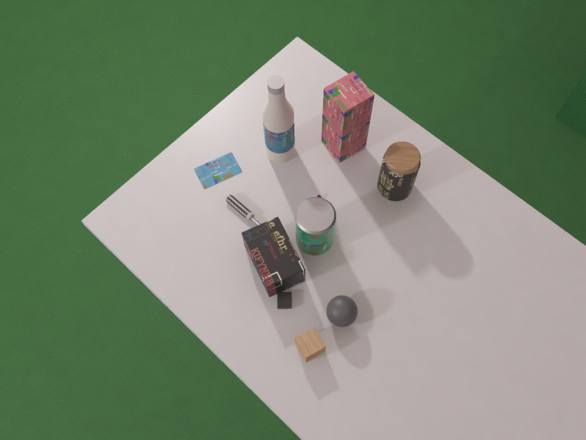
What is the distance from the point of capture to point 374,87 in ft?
7.216

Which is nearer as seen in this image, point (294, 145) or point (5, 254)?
point (294, 145)

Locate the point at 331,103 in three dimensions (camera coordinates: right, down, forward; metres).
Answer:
(0.071, -0.213, 1.132)

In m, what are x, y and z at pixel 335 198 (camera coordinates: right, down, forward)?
(0.084, -0.043, 1.234)

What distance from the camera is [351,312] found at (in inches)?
42.66

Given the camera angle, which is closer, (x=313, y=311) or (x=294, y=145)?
(x=313, y=311)

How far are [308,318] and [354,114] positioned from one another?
0.384 metres

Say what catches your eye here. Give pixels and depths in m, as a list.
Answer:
- can (315, 226): 1.089 m
- ball (342, 311): 1.080 m

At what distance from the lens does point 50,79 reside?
2.240m

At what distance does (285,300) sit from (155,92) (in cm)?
132.2

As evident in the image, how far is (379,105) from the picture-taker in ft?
4.343

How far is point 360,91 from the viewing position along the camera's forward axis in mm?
1119

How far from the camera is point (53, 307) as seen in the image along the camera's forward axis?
1.882 metres

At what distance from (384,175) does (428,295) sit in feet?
0.780

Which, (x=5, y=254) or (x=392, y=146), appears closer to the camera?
(x=392, y=146)

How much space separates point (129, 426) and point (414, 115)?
135.7 cm

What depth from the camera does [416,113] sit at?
2.151 m

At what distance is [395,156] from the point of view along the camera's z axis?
1.131 m
